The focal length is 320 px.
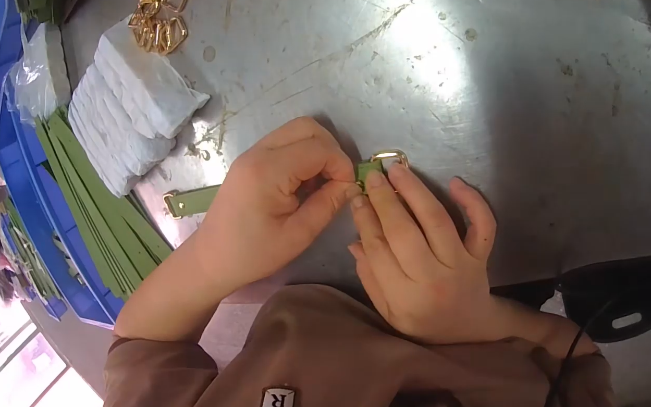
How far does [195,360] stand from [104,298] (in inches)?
13.69

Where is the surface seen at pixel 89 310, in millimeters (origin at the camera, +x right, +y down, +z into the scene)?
(-638, 273, 650)

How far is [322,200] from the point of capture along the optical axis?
0.220 metres

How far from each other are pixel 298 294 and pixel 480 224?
0.581ft

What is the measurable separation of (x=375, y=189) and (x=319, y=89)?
0.087 metres

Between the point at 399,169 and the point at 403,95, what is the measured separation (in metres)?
0.052

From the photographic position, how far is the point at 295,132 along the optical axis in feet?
0.701

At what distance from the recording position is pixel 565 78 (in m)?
0.156

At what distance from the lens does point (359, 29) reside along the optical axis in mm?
199

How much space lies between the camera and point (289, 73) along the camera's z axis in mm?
234

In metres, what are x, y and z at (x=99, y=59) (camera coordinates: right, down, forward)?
(-0.245, -0.163, 0.257)

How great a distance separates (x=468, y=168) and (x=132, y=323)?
32.9 centimetres

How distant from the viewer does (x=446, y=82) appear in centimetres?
19.4

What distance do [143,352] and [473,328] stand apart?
29.5 centimetres

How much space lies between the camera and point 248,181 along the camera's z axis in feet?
0.633

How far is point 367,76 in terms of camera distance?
21.3 centimetres

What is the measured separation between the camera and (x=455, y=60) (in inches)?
7.27

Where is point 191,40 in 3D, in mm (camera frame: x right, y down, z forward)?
(-125, -155, 253)
